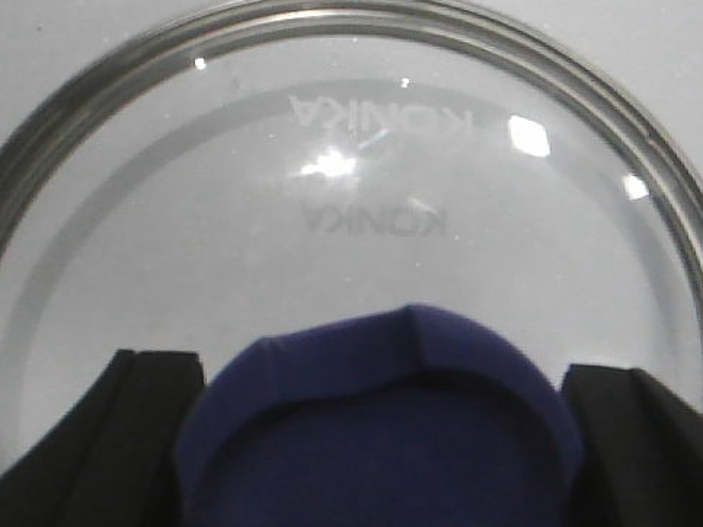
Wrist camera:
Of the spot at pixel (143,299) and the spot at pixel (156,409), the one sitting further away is the spot at pixel (143,299).
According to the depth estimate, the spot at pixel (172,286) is 17.0 centimetres from the camera.
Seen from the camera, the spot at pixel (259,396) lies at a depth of 8.5 centimetres.
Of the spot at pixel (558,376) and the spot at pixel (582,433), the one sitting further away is the spot at pixel (558,376).
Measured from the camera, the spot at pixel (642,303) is 17.1 centimetres away.
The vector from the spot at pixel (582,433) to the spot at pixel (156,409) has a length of 5.6 centimetres.
